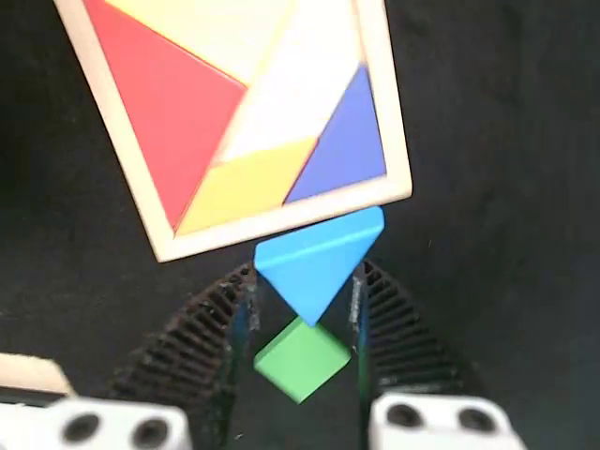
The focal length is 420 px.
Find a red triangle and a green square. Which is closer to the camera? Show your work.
Red triangle: at (164, 112), depth ≈ 17.6 cm
Green square: at (302, 358), depth ≈ 22.3 cm
Compare the depths: 17.6 < 22.3
Closer: red triangle
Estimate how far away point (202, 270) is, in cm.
20.4
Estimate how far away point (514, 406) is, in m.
0.26
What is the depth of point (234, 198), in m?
0.19
